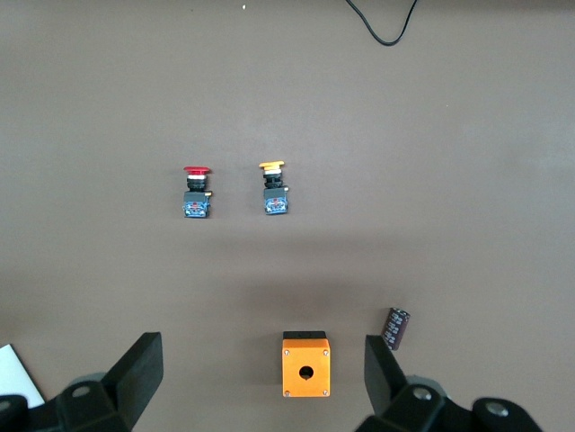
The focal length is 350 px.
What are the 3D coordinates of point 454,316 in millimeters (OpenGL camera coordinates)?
(276, -166, -580)

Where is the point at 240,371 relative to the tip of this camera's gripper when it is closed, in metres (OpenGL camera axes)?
(-0.073, -0.200, -0.422)

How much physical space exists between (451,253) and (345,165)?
228mm

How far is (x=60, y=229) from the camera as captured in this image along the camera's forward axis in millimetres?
562

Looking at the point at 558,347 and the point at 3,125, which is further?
the point at 558,347

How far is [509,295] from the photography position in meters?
0.577

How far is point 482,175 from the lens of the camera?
559 mm

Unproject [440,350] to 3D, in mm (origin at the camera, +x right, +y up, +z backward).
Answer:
(256, -225, -585)

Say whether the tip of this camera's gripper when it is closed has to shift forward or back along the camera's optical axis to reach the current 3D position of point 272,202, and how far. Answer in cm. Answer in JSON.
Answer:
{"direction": "forward", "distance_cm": 36.8}

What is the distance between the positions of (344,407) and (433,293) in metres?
0.246

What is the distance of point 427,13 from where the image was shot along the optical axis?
0.534 metres

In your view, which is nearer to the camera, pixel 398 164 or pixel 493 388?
pixel 398 164

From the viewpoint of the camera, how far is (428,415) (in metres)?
0.095

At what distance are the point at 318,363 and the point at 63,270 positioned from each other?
0.439 m

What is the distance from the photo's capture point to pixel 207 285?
0.572 m

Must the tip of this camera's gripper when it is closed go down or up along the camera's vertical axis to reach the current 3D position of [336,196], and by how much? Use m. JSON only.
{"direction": "up", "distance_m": 0.093}

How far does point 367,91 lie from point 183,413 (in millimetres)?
617

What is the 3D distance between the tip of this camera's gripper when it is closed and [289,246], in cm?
40.4

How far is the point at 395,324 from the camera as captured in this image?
0.560 m

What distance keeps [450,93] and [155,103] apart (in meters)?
0.465

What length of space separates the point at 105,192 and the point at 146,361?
1.627 ft

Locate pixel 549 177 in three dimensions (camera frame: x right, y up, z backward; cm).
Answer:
(42.2, 6.4, -56.0)

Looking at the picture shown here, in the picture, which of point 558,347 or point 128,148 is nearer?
point 128,148

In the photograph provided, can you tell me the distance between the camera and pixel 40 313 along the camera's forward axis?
0.574 meters

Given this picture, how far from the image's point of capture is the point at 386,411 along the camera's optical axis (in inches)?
3.87
